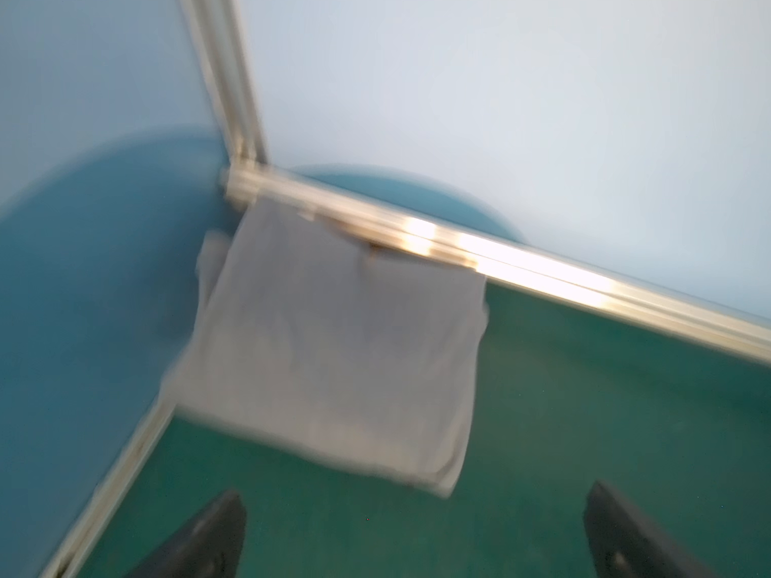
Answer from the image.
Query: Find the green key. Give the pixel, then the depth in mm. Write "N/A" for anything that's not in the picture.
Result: N/A
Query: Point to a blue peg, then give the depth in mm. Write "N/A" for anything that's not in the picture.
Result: N/A
Query: Point to the folded grey t-shirt, then give the depth in mm. Write "N/A" for anything that's not in the picture.
Result: (342, 348), 313 mm
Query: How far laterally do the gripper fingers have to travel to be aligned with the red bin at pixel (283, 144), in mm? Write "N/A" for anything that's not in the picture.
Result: N/A
